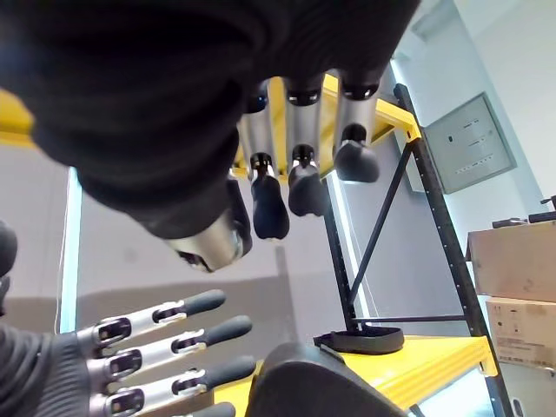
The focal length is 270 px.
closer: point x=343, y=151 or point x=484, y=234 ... Point x=343, y=151
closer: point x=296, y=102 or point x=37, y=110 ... Point x=37, y=110
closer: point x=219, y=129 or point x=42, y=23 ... Point x=42, y=23
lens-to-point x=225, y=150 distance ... 0.073m
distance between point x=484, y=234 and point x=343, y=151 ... 1.309m
